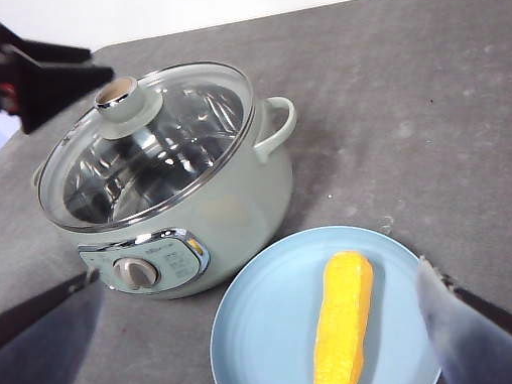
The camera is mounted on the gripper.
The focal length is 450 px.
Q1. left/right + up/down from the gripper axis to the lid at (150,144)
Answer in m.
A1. Shift 0.131 m left and 0.066 m down.

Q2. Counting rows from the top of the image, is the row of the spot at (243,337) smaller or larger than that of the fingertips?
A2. The row number is larger for the spot at (243,337).

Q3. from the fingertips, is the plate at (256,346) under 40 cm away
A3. yes

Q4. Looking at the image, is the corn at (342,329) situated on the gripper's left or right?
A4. Right, judging by the image.

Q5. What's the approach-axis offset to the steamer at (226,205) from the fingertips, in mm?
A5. 254 mm from the fingertips.

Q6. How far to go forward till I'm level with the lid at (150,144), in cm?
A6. The lid at (150,144): 39.7 cm.

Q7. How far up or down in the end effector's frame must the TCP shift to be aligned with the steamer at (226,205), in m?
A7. Go 0.082 m down.

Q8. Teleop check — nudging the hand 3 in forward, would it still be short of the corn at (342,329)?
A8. yes

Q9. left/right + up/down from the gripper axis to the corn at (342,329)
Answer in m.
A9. Shift 0.061 m right and 0.153 m down.

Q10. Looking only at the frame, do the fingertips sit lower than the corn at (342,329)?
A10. No.

